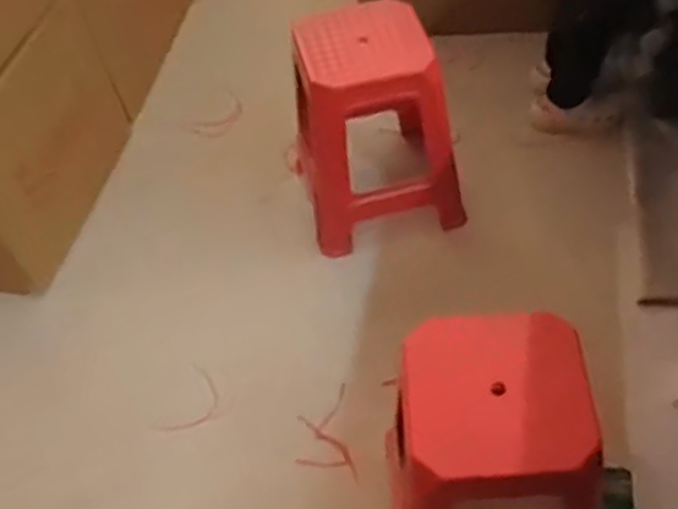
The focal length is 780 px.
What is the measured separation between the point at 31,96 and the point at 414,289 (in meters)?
1.046

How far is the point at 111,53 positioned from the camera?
2.337 meters

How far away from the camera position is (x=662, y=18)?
7.231ft

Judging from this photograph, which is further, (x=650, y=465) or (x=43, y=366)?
(x=43, y=366)

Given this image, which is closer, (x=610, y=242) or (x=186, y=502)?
(x=186, y=502)

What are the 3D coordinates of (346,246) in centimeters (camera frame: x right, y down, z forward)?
(2.2, -2.0, 200.7)

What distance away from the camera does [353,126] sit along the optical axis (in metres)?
2.333

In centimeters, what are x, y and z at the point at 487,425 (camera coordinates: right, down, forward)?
(21.8, 25.1, 112.3)

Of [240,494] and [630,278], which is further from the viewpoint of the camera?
[630,278]

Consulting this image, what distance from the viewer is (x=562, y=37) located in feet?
6.709

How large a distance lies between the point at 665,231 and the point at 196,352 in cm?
121.2

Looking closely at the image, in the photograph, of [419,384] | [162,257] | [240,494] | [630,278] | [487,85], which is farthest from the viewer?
[487,85]

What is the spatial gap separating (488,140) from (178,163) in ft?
3.045

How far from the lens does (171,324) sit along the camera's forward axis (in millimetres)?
1942

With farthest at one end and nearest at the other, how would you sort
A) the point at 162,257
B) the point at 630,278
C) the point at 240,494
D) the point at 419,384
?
1. the point at 162,257
2. the point at 630,278
3. the point at 240,494
4. the point at 419,384

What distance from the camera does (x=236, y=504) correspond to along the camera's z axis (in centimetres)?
157.1

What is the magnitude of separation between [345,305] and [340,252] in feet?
0.495

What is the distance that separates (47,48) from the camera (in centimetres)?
204.8

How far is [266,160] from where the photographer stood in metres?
2.291

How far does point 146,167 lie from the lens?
7.566 feet

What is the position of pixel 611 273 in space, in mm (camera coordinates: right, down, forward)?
(650, 45, 1810)

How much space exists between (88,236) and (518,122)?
1.287 metres

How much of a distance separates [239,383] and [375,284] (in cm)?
42.8
